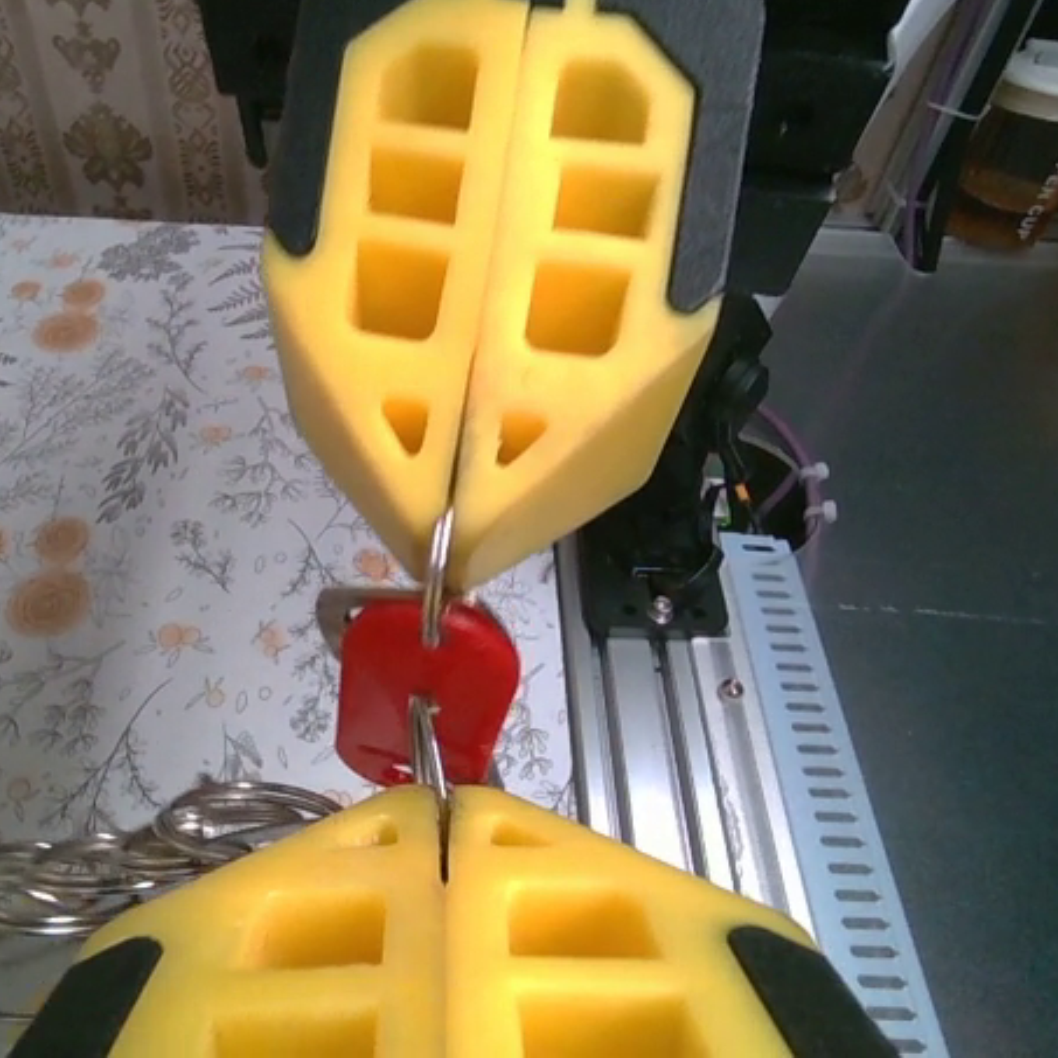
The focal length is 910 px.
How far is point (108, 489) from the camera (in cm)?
50.2
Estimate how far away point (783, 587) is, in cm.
48.1
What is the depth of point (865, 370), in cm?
60.6
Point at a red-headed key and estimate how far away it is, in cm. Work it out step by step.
Pixel: (468, 673)
Endpoints: (339, 687), (513, 698)
Apparent size = √((513 − 339)² + (698 − 687)²) = 174 px
True size ≈ 2.2 cm
Distance = focal length × true size / apparent size = 910 × 2.2 / 174 = 11.5 cm
